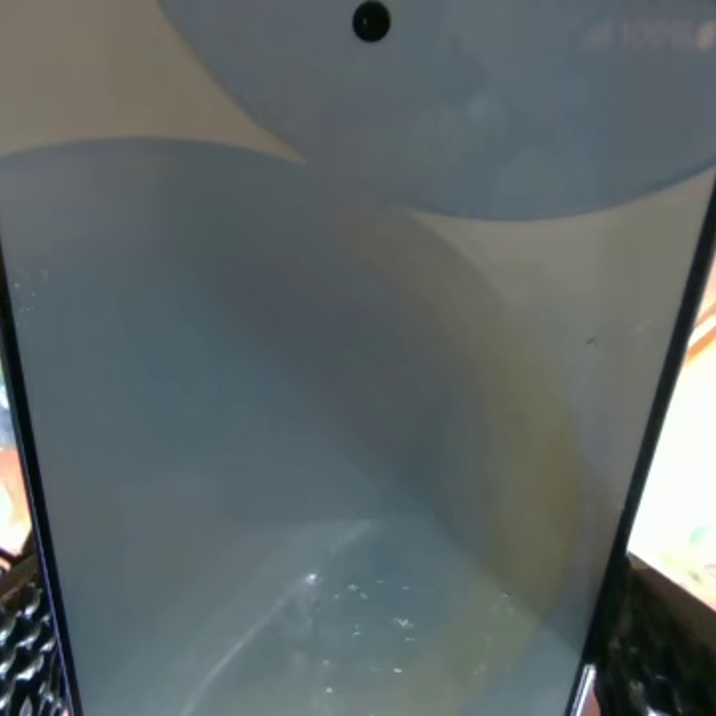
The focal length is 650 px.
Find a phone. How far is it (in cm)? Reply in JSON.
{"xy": [349, 209], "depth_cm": 6.5}
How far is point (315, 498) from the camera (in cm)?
7.8
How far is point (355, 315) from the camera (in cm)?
6.9
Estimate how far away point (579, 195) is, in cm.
6.4
